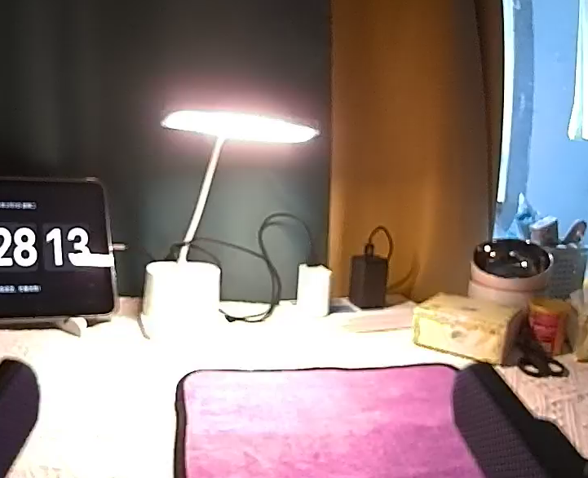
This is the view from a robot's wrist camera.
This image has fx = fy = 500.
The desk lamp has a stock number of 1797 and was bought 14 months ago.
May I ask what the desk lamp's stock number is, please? Stock number 1797
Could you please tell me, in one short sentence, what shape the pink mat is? The pink mat looks rectangular with rounded corners.
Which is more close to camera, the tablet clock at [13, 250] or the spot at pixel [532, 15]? tablet clock at [13, 250]
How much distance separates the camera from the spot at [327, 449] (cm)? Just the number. 36.1
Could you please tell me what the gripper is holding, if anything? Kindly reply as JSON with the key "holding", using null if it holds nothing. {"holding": null}
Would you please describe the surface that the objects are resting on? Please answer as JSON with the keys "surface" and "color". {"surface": "tabletop", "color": "white"}
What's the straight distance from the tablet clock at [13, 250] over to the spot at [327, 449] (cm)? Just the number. 41.5
